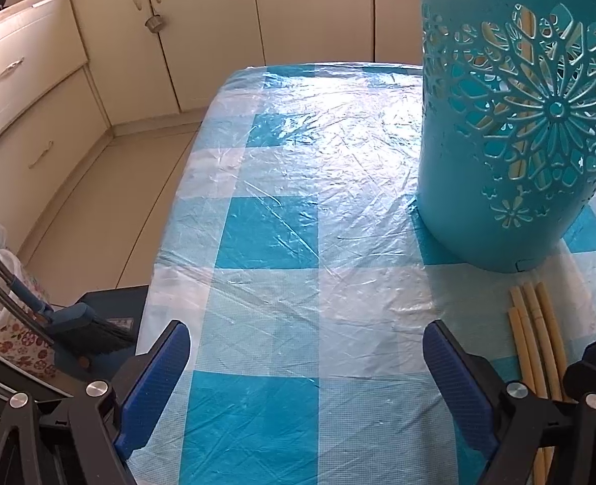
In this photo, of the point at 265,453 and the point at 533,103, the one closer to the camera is the point at 533,103.
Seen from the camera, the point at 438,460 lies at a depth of 92 mm.
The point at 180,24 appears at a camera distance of 817 mm.
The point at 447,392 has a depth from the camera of 86 mm.
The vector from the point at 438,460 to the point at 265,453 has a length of 68 mm.
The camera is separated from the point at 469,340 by 124 mm.
